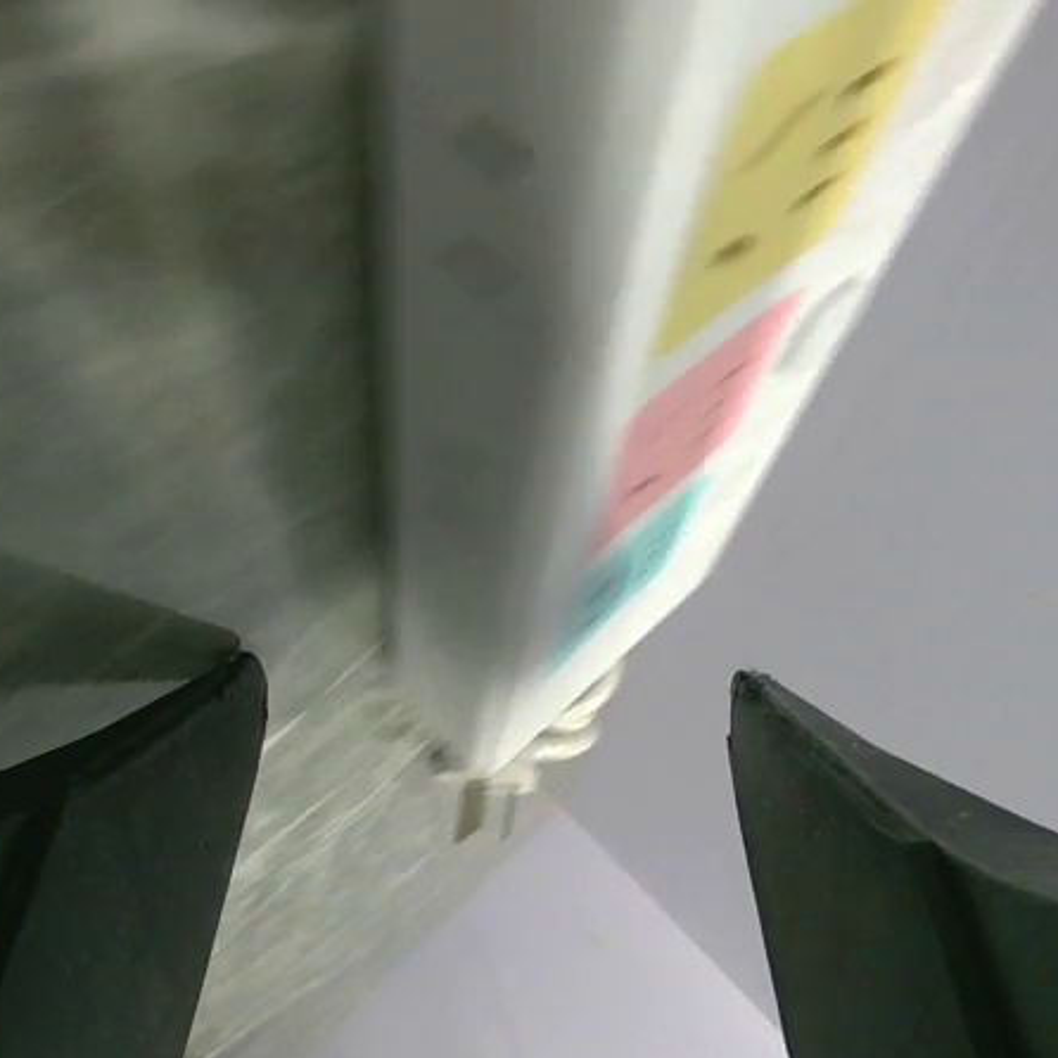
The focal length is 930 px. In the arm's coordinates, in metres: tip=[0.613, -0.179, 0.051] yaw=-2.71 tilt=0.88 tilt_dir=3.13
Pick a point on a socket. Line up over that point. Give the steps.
Socket: pixel (513, 357)
Where the gripper would land: (398, 596)
Gap right in the picture ~ 0.018 m
Gap up in the picture ~ 0.062 m
Picture right, in the arm's axes = (cos(yaw), sin(yaw)) = (cos(-2.71), sin(-2.71)) = (-0.908, -0.418)
Picture up, in the arm's axes = (-sin(yaw), cos(yaw)) = (0.418, -0.908)
Move = gap right * picture right + gap up * picture up = 0.018 * (-0.908, -0.418) + 0.062 * (0.418, -0.908) = (0.010, -0.064) m
Target = tip + move = (0.613, -0.179) + (0.010, -0.064) = (0.623, -0.243) m
Distance to move = sqrt(0.010**2 + (-0.064)**2) = 0.065 m
Lined up before moving (within 0.02 m)? 0.065 >= 0.02, so no
